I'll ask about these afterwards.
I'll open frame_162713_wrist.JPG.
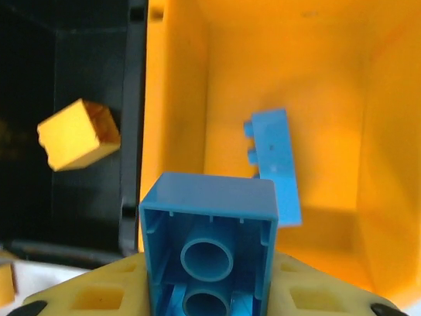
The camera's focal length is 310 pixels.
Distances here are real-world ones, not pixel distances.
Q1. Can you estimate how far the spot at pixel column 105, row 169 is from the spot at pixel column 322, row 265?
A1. I get 0.160 meters.

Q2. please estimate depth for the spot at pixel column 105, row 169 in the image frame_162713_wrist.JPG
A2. Roughly 0.223 meters.

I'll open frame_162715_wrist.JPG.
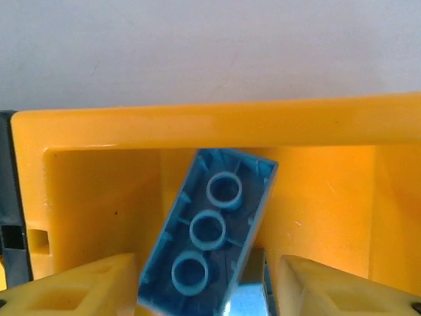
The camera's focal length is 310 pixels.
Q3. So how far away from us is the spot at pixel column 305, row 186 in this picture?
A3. Roughly 0.137 meters from the viewpoint.

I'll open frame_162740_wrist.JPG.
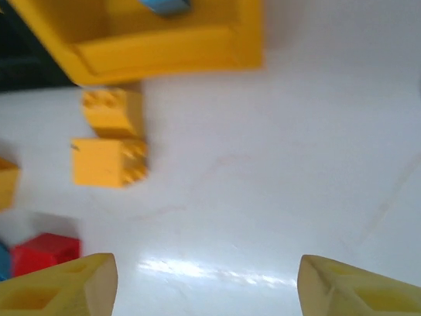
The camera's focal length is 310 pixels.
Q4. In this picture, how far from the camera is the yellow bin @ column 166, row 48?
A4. Somewhere near 0.168 meters.

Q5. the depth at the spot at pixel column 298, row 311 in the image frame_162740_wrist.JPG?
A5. The spot at pixel column 298, row 311 in the image frame_162740_wrist.JPG sits about 0.208 meters away.

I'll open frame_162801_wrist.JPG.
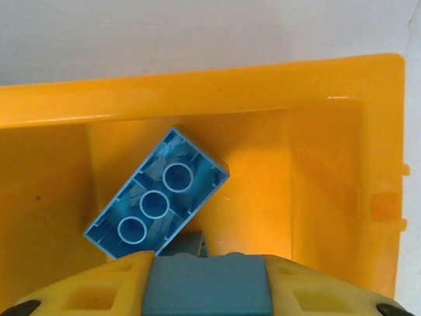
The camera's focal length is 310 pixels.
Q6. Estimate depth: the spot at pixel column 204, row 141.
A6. I'd estimate 0.144 meters.

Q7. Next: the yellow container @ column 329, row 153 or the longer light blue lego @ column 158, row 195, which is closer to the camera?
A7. That's the yellow container.

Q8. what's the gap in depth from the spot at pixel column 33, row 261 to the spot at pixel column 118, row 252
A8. The gap is 0.026 meters.

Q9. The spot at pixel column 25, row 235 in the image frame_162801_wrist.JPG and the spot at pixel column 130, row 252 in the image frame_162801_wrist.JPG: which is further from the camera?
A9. That's the spot at pixel column 130, row 252 in the image frame_162801_wrist.JPG.

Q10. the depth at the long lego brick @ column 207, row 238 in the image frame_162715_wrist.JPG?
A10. I'd say 0.105 meters.

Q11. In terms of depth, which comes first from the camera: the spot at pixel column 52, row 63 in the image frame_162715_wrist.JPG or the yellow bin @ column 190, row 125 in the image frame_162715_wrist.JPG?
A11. Pretty sure it's the yellow bin @ column 190, row 125 in the image frame_162715_wrist.JPG.

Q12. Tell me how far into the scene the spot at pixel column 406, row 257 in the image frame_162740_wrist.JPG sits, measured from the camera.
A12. Roughly 0.189 meters.

